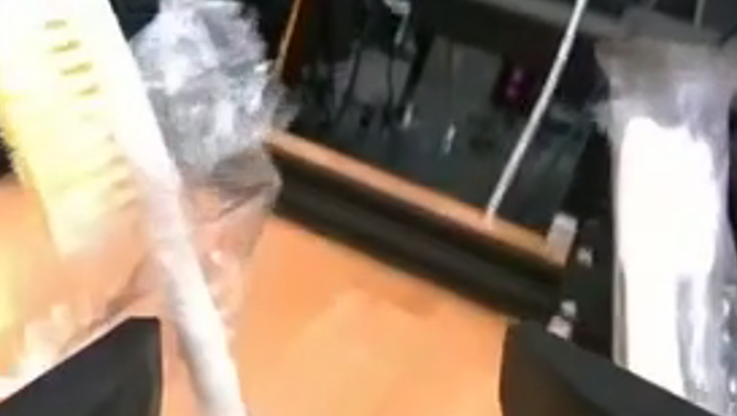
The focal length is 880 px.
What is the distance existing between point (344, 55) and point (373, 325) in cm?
230.9

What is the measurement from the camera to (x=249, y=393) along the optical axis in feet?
1.181

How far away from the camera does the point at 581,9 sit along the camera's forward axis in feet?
2.978

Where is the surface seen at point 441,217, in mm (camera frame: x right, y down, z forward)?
(46, 6, 602)

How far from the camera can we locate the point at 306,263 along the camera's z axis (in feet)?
1.641

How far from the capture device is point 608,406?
0.276 ft

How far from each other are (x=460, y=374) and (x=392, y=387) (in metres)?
0.048

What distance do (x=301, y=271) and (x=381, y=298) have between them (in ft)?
0.155

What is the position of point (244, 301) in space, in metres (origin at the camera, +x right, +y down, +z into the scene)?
(-0.063, 0.046, 0.432)

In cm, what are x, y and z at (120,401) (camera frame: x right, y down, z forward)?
(-2.4, 1.9, 8.1)

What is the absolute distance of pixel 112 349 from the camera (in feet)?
0.298

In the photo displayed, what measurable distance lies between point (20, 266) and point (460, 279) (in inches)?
10.28

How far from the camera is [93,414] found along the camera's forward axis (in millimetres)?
74

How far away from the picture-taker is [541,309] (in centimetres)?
52.3

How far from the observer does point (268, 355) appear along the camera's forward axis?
1.289 feet

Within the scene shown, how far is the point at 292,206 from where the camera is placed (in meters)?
0.557
